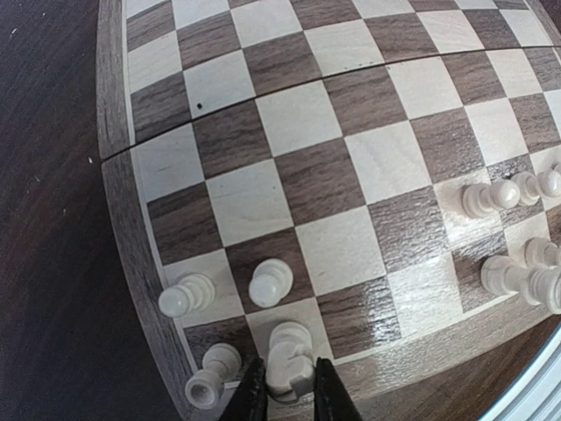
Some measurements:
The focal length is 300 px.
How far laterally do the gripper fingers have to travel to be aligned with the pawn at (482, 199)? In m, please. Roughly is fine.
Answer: 0.08 metres to the right
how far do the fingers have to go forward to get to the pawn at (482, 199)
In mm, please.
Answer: 33 millimetres
